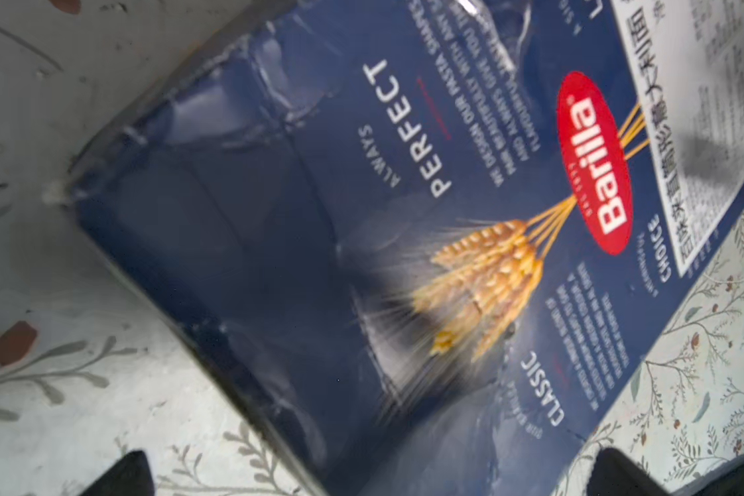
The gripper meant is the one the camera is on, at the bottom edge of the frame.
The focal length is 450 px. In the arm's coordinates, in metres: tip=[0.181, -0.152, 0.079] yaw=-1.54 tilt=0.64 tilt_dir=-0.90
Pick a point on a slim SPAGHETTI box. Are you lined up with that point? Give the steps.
Slim SPAGHETTI box: pixel (420, 198)
Where the gripper would land if it went straight down: (365, 476)
Error right in the image ≈ 0.012 m
Error up in the image ≈ 0.055 m
Image right, in the arm's axes = (cos(yaw), sin(yaw)) = (cos(-1.54), sin(-1.54)) = (0.031, -1.000)
Image up, in the arm's axes = (-sin(yaw), cos(yaw)) = (1.000, 0.031)
Move = error right × image right + error up × image up = 0.012 × (0.031, -1.000) + 0.055 × (1.000, 0.031) = (0.055, -0.010) m
New position = tip + move = (0.181, -0.152) + (0.055, -0.010) = (0.236, -0.162) m
Distance to move = √(0.055² + (-0.010)²) = 0.056 m
Lined up (within 0.02 m)? 0.056 ≥ 0.02, so no
